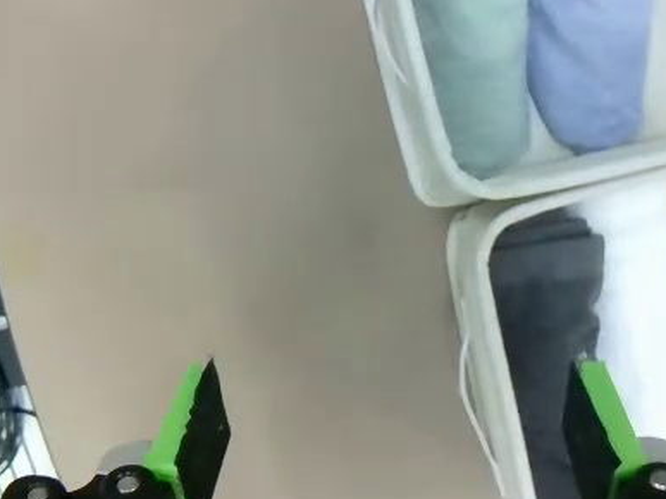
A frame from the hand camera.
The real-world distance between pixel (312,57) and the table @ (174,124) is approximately 10.7 centimeters.
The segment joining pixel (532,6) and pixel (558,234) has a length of 13.8 centimeters.
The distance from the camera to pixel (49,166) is 43.1 centimeters.
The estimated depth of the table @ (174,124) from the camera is 42.5 centimeters.
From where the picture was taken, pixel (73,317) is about 43.8 centimeters away.
